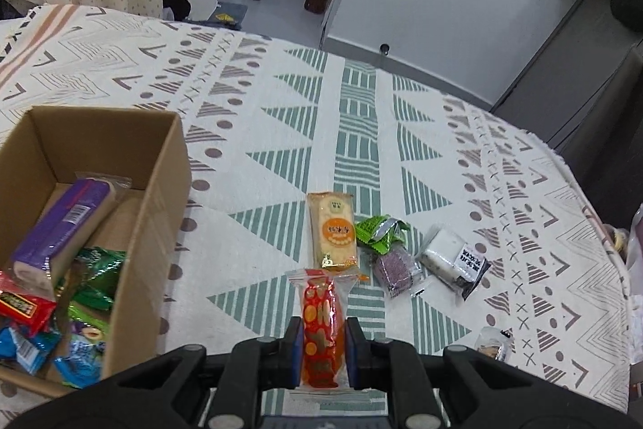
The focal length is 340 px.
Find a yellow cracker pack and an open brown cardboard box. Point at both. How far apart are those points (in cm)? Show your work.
Yellow cracker pack: at (332, 233), depth: about 30.4 cm
Open brown cardboard box: at (157, 214), depth: about 18.9 cm
Offset across the image: about 11.1 cm
Depth offset = 30.4 - 18.9 = 11.5 cm
Distance = sqrt(offset across the image^2 + depth offset^2) = sqrt(11.1^2 + 11.5^2) = 16.0 cm
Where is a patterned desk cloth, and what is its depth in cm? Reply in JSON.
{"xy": [418, 133], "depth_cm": 45.0}
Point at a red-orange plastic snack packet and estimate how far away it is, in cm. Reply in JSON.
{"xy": [321, 332], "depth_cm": 13.6}
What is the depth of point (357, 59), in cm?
135.5
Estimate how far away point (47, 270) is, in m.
0.172
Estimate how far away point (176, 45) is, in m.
0.416
